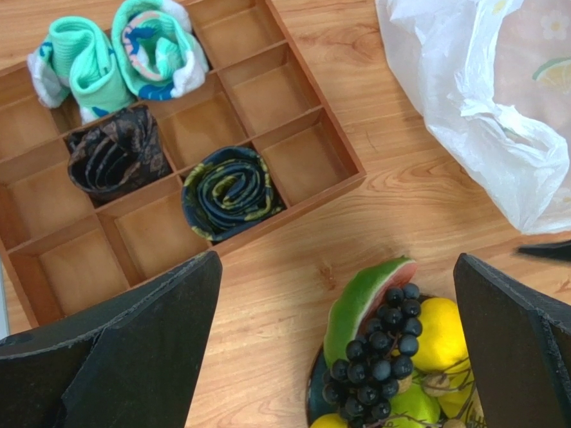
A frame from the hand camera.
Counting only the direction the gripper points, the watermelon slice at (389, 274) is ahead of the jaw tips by 13 cm.
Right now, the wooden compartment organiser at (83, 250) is 39 cm from the gripper tips.
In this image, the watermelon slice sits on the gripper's right.
